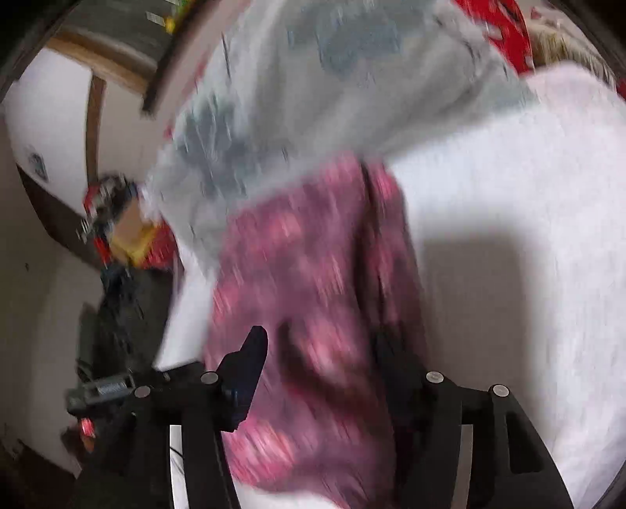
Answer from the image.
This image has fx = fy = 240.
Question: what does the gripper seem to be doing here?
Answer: it seems to be handling or folding a piece of patterned cloth on a bed.

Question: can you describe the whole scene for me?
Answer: a black two-fingered gripper is reaching over a white sheet, with a pinkish-purple patterned cloth lying between its fingers. a pale grey pillow with a blue-grey flower-like pattern is just beyond it. off to the left there's a blurry pile of colourful stuff near a pale wall.

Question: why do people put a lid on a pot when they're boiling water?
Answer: the lid keeps heat in, so the water boils faster.

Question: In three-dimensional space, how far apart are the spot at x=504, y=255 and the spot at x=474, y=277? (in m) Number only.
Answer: 0.023

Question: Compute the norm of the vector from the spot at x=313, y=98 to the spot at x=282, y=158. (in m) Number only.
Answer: 0.080

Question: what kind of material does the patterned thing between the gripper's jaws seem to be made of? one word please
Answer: fabric

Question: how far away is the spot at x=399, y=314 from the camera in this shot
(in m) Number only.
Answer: 0.128

